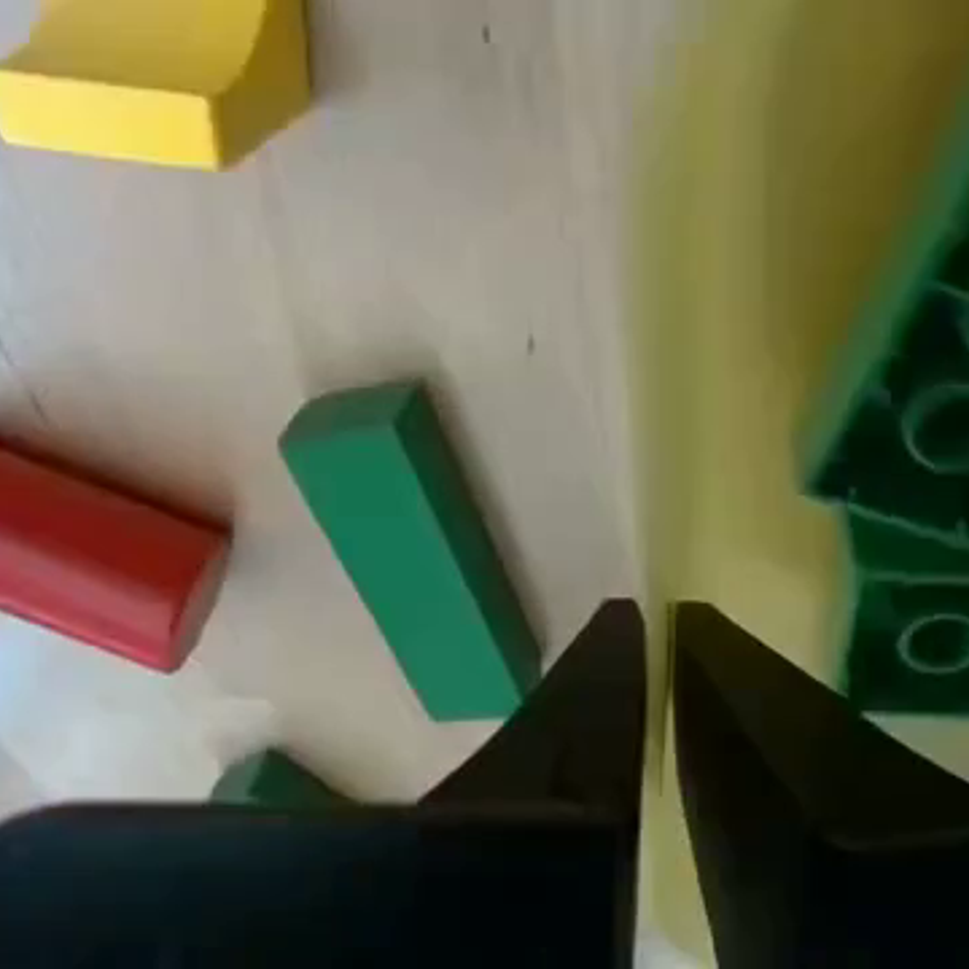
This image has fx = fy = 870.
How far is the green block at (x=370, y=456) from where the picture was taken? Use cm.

14.5 cm

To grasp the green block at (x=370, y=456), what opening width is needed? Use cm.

2.6 cm

